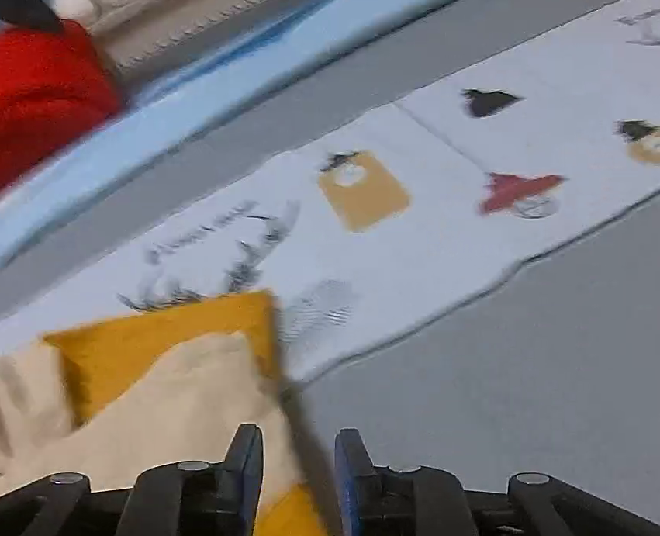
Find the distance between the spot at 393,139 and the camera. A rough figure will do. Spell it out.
fifty-six centimetres
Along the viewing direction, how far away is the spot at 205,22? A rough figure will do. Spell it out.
one hundred twenty-six centimetres
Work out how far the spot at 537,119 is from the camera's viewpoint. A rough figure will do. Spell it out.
forty-nine centimetres
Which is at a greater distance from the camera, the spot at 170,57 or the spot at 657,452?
the spot at 170,57
